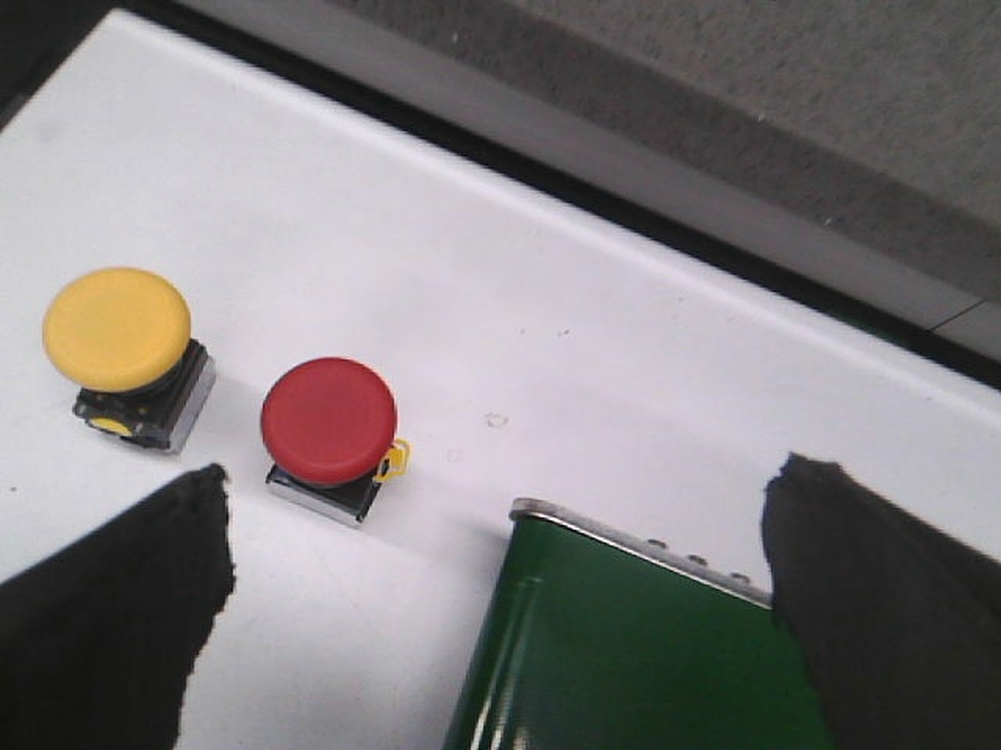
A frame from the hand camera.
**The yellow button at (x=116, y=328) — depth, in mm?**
217 millimeters

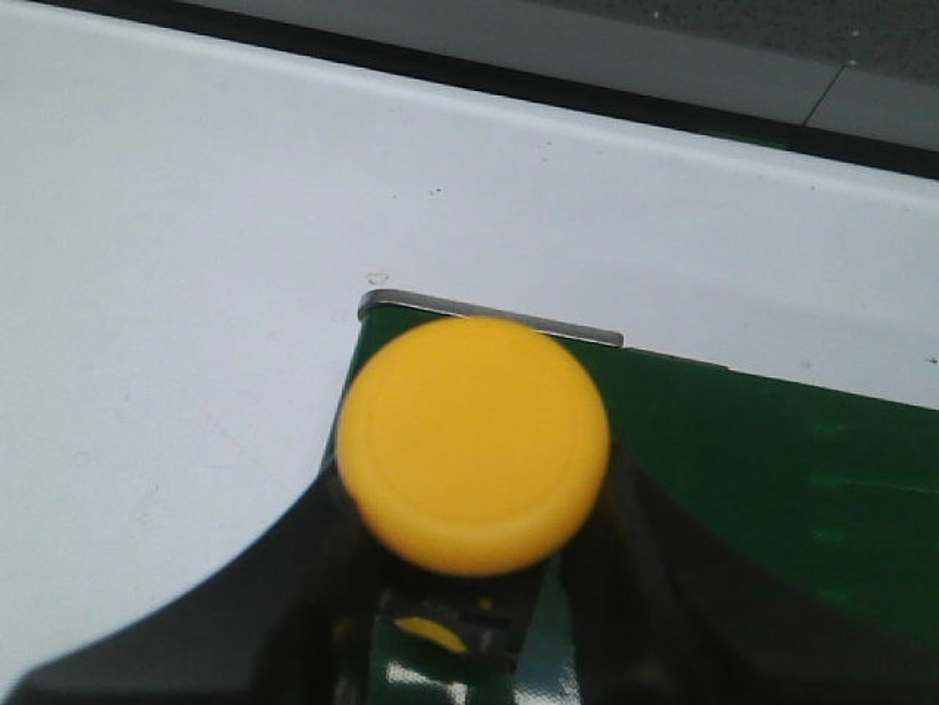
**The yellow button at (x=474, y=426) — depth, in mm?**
102 millimeters

